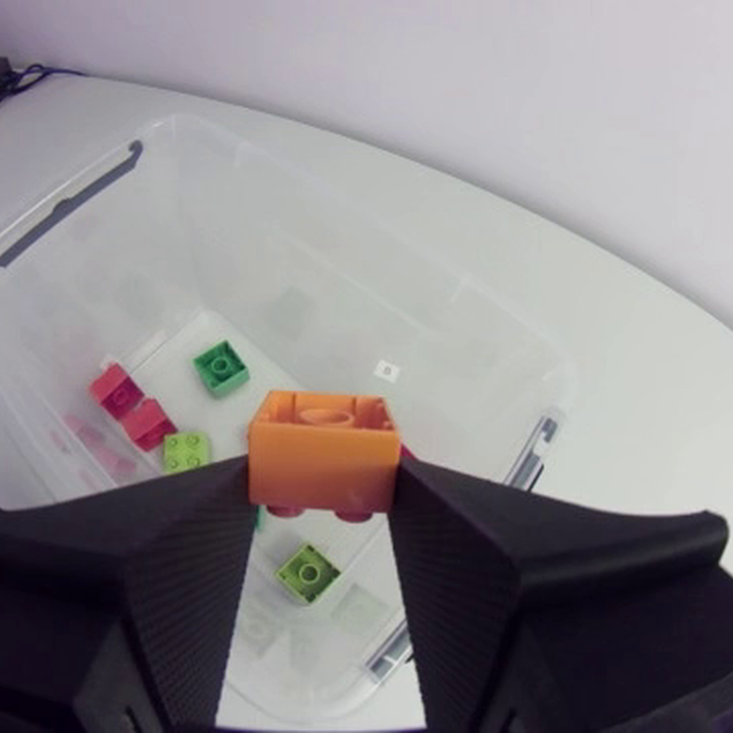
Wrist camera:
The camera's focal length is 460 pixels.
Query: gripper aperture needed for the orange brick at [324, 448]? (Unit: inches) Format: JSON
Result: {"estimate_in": 1.2}
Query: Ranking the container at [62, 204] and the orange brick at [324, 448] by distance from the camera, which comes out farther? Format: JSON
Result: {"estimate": "container"}
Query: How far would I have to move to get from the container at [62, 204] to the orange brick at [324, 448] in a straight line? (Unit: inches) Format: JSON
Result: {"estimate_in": 9.2}
